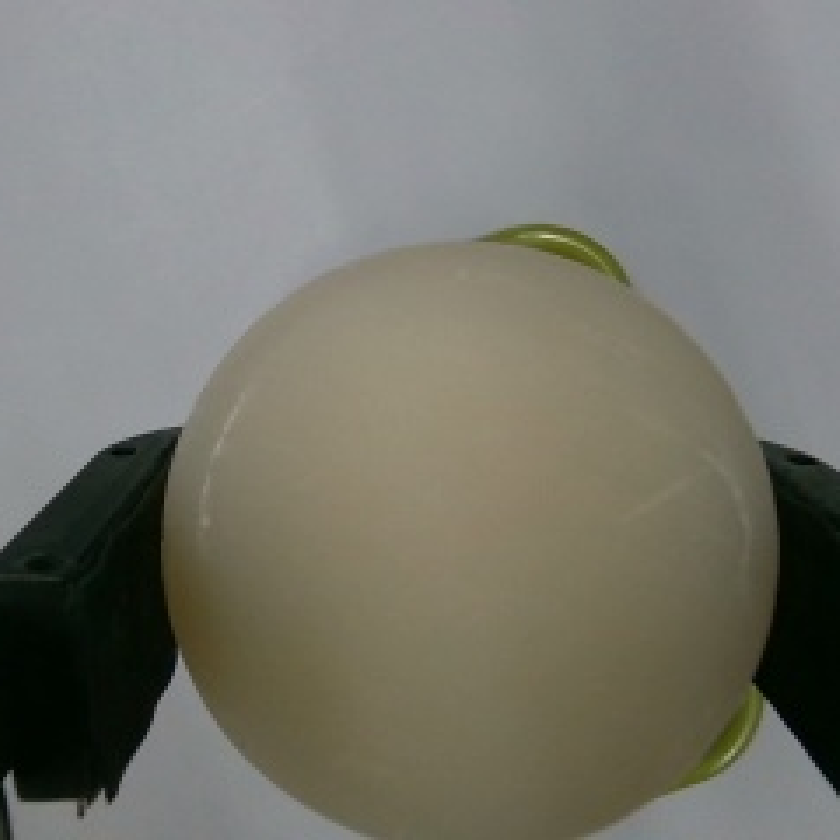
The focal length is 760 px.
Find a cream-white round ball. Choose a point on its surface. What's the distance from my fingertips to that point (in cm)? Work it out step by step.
Where the fingertips would meet: pixel (433, 463), depth: about 11.2 cm
Cream-white round ball: pixel (470, 516), depth: about 7.2 cm
Ahead = object depth - fingertip depth = 7.2 - 11.2 = -4.0 cm
Right of the fingertips: about 0.0 cm
Down from the fingertips: about 0.3 cm
Straight-line distance = sqrt(ahead^2 + right^2 + down^2) = sqrt((-4.0)^2 + 0.0^2 + 0.3^2) = 4.0 cm
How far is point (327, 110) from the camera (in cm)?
20.4
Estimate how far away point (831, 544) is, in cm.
7.4
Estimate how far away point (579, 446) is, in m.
0.072
